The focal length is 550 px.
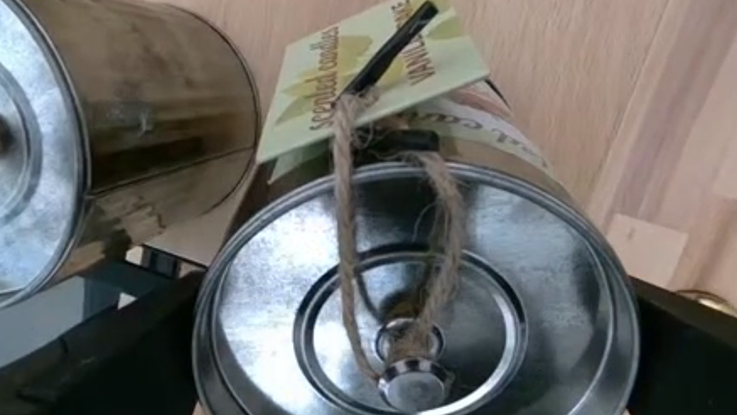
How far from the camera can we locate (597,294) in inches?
3.35

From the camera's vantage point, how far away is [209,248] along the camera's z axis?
0.663ft

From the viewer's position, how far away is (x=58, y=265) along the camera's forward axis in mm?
109

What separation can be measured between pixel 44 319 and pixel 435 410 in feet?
5.432

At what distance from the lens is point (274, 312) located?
0.287ft

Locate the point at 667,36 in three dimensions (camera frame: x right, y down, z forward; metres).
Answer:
(0.158, -0.091, 0.290)

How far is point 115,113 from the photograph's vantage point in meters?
0.112

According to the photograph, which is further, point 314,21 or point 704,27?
point 704,27

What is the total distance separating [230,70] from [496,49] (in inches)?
3.31

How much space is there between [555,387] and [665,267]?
264mm

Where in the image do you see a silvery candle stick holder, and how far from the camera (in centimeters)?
[415,338], 8.3 centimeters

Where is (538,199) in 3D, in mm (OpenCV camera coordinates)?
(24, -1, 77)

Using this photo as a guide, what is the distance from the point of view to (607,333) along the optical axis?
88 mm

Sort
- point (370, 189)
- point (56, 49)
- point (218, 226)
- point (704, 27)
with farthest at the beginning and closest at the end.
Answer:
point (704, 27) → point (218, 226) → point (56, 49) → point (370, 189)

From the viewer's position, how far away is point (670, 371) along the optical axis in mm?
84

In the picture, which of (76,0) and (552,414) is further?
(76,0)

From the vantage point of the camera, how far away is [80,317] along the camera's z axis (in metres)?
1.427

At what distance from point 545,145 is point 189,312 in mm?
124
